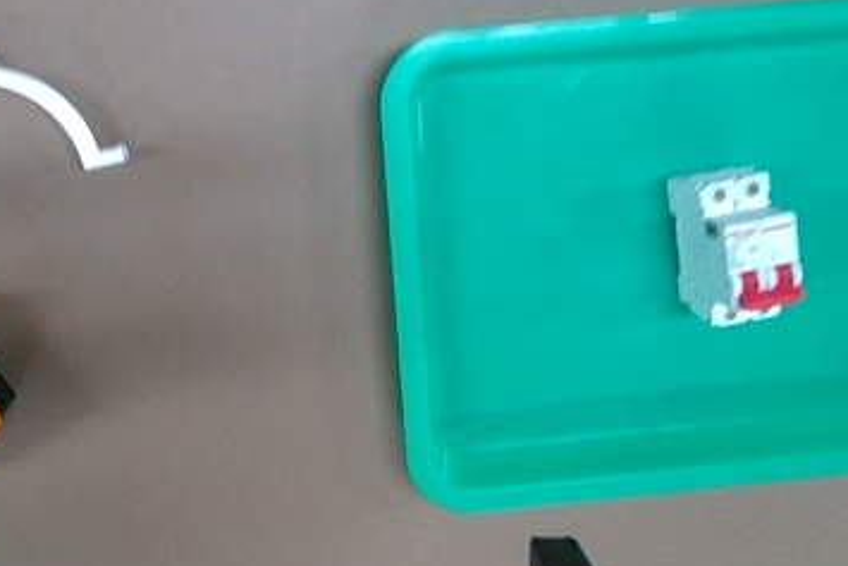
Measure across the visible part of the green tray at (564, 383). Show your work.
Actual span: about 26.4 cm
Edge pixels: (693, 10), (733, 483)
Span in the image = sqrt((733 - 693)^2 + (483 - 10)^2) = 475 px
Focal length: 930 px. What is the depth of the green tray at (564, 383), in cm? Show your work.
Depth = focal length * actual span / span in the image = 930 * 26.4 / 475 = 51.7 cm
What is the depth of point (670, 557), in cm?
55.9
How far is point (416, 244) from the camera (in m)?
0.48
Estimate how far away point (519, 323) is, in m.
0.52
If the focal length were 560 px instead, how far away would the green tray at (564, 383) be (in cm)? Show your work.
Depth = focal length * actual span / span in the image = 560 * 26.4 / 475 = 31.1 cm
